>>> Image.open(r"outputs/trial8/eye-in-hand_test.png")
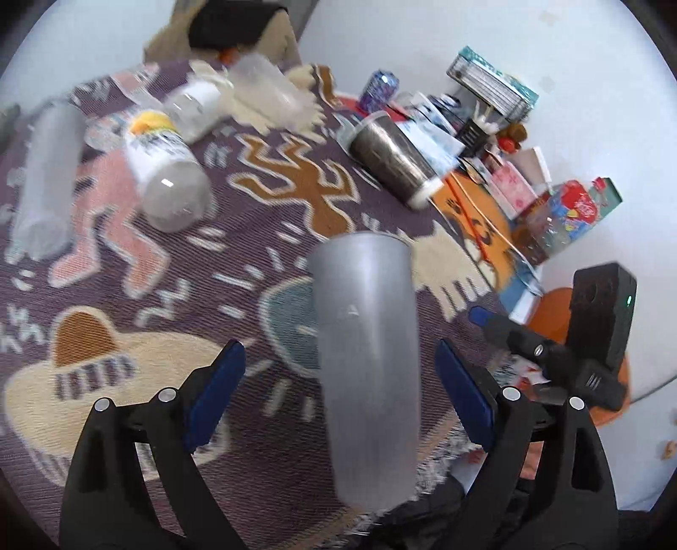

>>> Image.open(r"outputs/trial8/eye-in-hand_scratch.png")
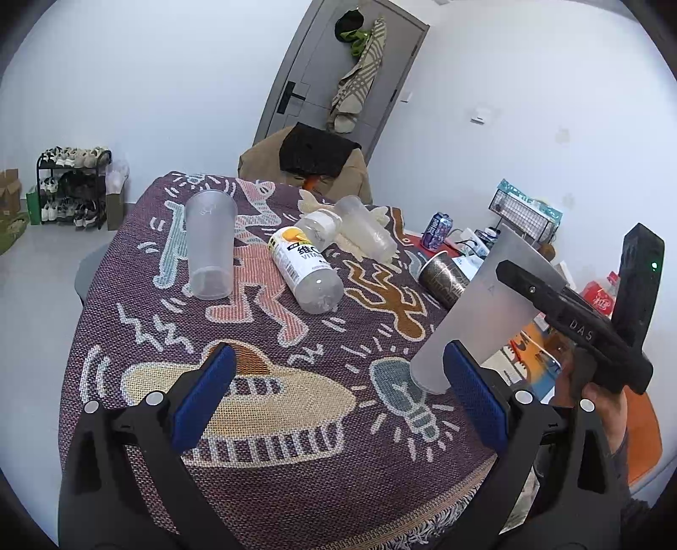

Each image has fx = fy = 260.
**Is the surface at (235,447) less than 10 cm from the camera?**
nope

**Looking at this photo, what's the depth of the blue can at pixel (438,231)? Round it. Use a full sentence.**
The distance between the lens and the blue can at pixel (438,231) is 71 cm.

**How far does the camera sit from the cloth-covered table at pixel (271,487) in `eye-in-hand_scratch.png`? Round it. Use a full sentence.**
As far as I can tell, the cloth-covered table at pixel (271,487) in `eye-in-hand_scratch.png` is 15 cm from the camera.

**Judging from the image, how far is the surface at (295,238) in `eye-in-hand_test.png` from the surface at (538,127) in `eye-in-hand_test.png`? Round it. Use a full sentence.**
Between the surface at (295,238) in `eye-in-hand_test.png` and the surface at (538,127) in `eye-in-hand_test.png`, the distance is 90 cm.

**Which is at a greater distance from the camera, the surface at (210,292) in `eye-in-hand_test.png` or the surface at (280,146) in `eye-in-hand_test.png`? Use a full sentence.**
Between the surface at (210,292) in `eye-in-hand_test.png` and the surface at (280,146) in `eye-in-hand_test.png`, the object deeper in the scene is the surface at (280,146) in `eye-in-hand_test.png`.

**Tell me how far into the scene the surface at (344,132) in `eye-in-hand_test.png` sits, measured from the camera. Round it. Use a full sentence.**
The camera is separated from the surface at (344,132) in `eye-in-hand_test.png` by 42 cm.

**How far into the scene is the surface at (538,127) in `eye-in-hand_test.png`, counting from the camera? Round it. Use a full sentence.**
As far as I can tell, the surface at (538,127) in `eye-in-hand_test.png` is 58 cm from the camera.

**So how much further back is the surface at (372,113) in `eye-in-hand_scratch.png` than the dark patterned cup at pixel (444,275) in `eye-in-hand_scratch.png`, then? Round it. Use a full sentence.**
Depth-wise, the surface at (372,113) in `eye-in-hand_scratch.png` exceeds the dark patterned cup at pixel (444,275) in `eye-in-hand_scratch.png` by 121 cm.

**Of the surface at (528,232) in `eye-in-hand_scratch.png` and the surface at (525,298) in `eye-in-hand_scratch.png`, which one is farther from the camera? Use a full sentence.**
Of the surface at (525,298) in `eye-in-hand_scratch.png` and the surface at (528,232) in `eye-in-hand_scratch.png`, the more distant from the viewpoint is the surface at (528,232) in `eye-in-hand_scratch.png`.

